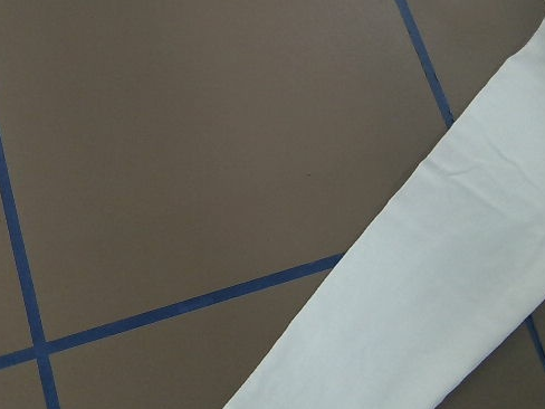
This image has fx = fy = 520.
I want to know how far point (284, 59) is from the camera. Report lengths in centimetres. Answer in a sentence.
As far as I can tell, point (284, 59) is 49.1 cm from the camera.
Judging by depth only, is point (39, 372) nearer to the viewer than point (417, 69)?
yes
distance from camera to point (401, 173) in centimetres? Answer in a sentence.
Along the camera's viewing axis, point (401, 173) is 47.8 cm out.
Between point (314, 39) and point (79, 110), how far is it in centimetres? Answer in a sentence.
The distance of point (79, 110) from point (314, 39) is about 22.8 cm.
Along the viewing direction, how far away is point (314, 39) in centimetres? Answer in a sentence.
The camera is separated from point (314, 39) by 49.9 cm.
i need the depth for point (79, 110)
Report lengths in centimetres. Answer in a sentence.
From where the picture was taken, point (79, 110) is about 45.8 cm away.
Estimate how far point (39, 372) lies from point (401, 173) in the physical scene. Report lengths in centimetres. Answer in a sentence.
In the real scene, point (401, 173) and point (39, 372) are separated by 35.2 cm, point to point.
